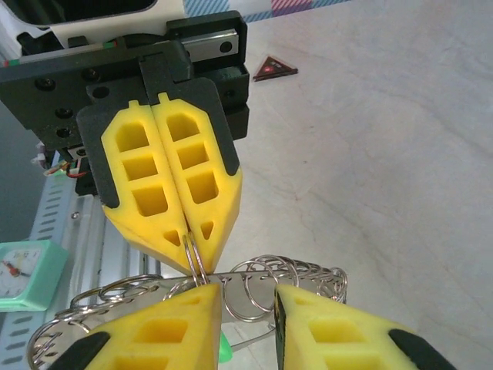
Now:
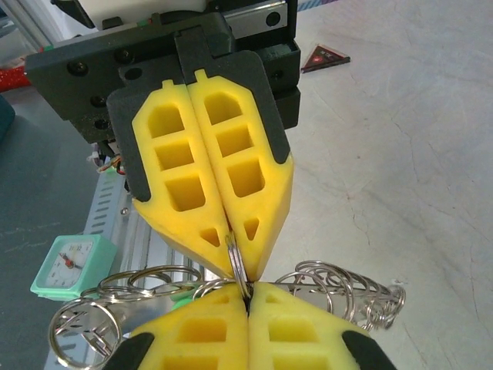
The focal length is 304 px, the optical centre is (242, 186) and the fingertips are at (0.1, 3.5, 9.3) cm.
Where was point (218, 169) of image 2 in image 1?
[179, 179]
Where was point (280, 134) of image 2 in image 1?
[231, 150]
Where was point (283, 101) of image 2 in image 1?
[234, 116]
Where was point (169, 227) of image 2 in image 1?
[136, 230]
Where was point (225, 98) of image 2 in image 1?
[184, 118]
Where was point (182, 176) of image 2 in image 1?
[148, 186]
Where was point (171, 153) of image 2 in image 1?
[137, 166]
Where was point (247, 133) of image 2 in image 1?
[204, 149]
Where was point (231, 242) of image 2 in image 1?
[190, 241]
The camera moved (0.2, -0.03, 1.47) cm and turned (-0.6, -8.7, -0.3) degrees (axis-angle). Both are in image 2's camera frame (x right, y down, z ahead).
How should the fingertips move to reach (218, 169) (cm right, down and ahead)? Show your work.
In image 1: (179, 179)
Lens distortion: small
With the camera's turn undone = (179, 179) rotated by (0.6, 8.7, 0.3) degrees = (226, 176)
Parallax in x = 226 − 218 = 8 px, too small to triangulate
Estimated depth ≈ 9.1 cm
Right of the camera = (x − centre x) × depth / focal length = (218 − 242) × 9.1 / 304 = -0.7 cm
Down from the camera = (y − centre y) × depth / focal length = (169 − 186) × 9.1 / 304 = -0.5 cm
From the fingertips = (right, down, depth) − fingertips = (-0.7, -0.5, 9.1) − (0.1, 3.5, 9.3) = (-0.8, -4.0, -0.2) cm
Between the fingers? no
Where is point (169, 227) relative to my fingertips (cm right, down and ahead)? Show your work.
In image 1: (136, 230)
Lens distortion: small
With the camera's turn undone = (136, 230) rotated by (0.6, 8.7, 0.3) degrees = (185, 225)
Parallax in x = 185 − 169 = 16 px
Pixels from centre = 185 − 242 = -57 px
Depth = (focal length × move right − pixels from centre × move ahead) / parallax = (304 × 0.2 − (-57) × 1.47) / 16 = (60.8 − (-83.79)) / 16 = 144.59 / 16 = 9.0 cm
Right of the camera = (x − centre x) × depth / focal length = (169 − 242) × 9.0 / 304 = -2.2 cm
Down from the camera = (y − centre y) × depth / focal length = (227 − 186) × 9.0 / 304 = 1.2 cm
From the fingertips = (right, down, depth) − fingertips = (-2.2, 1.2, 9.0) − (0.1, 3.5, 9.3) = (-2.3, -2.3, -0.3) cm
Between the fingers? no
